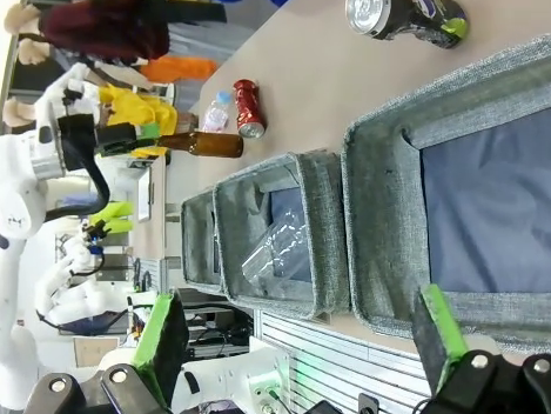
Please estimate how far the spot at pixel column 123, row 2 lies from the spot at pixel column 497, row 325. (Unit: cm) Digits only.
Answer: 202.7
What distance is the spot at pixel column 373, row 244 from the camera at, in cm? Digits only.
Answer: 46.0
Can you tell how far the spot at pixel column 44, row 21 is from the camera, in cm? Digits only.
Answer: 164.4
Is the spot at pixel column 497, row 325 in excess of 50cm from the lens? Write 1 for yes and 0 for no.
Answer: 0
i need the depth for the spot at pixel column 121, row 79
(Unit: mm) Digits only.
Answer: 2461
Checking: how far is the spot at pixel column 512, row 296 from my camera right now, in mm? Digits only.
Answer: 346
